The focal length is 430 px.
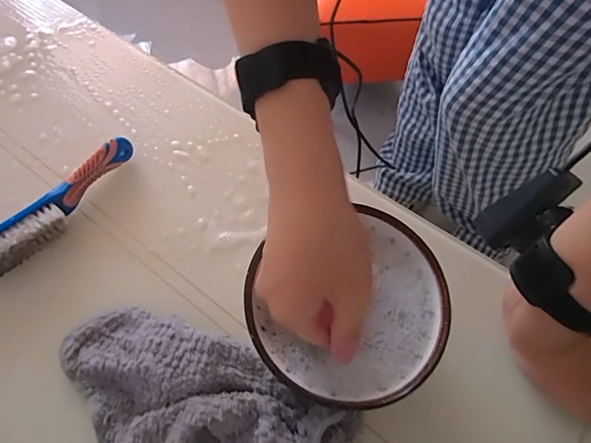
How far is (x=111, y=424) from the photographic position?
1.007 ft

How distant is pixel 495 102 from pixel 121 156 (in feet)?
1.286

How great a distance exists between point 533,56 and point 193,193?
1.144ft

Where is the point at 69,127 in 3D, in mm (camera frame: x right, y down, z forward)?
(-230, -96, 429)

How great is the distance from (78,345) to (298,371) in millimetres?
170

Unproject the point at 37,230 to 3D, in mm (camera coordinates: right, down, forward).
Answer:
(-207, 6, 348)

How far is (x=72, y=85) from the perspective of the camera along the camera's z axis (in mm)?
455

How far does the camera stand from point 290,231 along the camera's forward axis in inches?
9.26

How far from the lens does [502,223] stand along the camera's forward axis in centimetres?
31.1

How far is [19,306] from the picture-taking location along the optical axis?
0.359 metres

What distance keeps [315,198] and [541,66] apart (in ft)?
1.053

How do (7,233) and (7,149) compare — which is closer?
(7,233)

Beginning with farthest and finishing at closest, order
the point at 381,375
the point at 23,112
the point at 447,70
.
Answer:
1. the point at 447,70
2. the point at 23,112
3. the point at 381,375

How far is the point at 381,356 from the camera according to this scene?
0.283 m

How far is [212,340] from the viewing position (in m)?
0.297

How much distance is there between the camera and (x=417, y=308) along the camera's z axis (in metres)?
0.293

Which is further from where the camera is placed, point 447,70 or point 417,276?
point 447,70

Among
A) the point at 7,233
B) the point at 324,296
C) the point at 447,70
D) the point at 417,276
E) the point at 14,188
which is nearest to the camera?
the point at 324,296

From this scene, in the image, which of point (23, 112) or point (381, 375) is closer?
point (381, 375)

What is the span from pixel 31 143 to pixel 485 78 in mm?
469

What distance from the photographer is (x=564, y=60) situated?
393 millimetres

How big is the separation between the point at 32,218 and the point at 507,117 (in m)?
0.483

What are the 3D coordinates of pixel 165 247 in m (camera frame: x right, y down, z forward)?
(-0.111, 0.021, 0.373)
